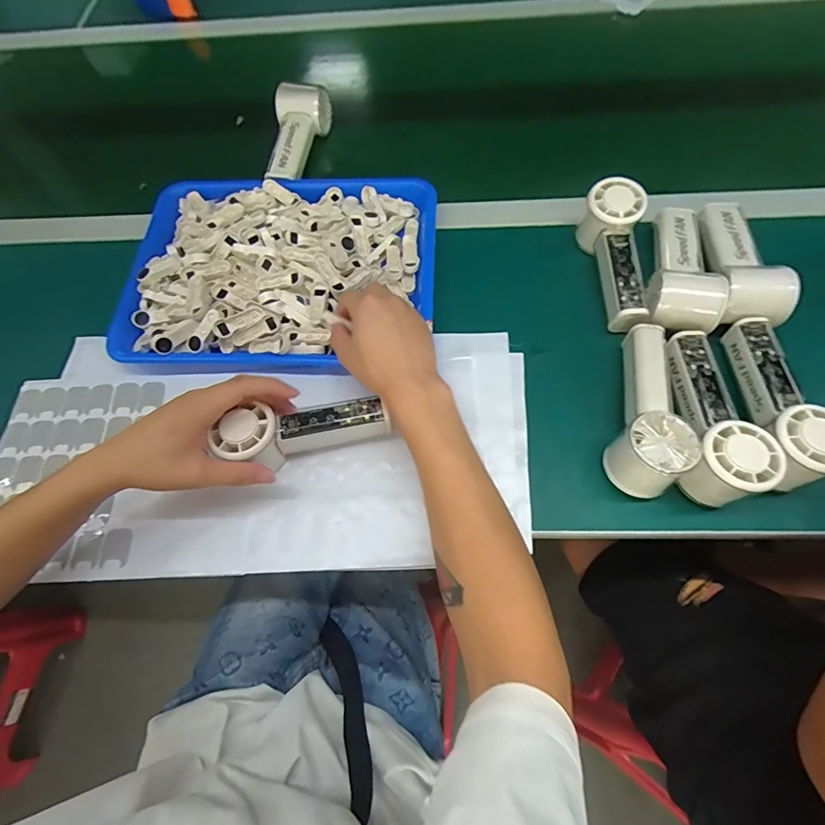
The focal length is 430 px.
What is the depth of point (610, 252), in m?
0.42
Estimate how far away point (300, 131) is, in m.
0.52
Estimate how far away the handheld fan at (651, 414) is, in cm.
38.0
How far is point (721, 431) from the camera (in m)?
0.34
